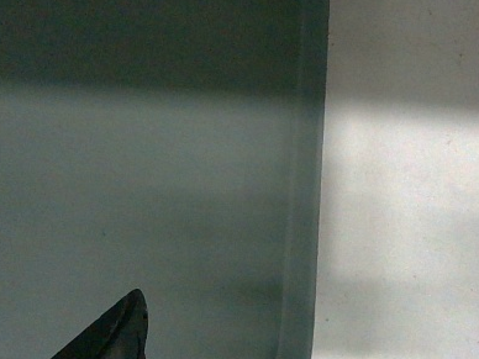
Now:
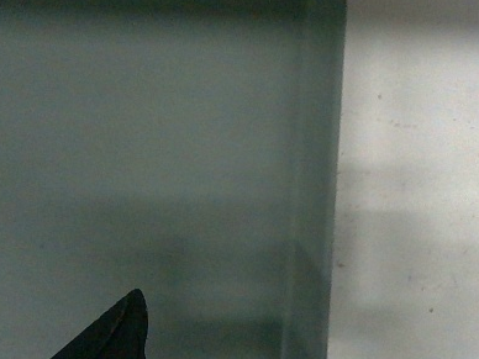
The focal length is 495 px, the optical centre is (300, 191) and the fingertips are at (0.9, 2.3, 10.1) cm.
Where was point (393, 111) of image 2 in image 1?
[363, 147]
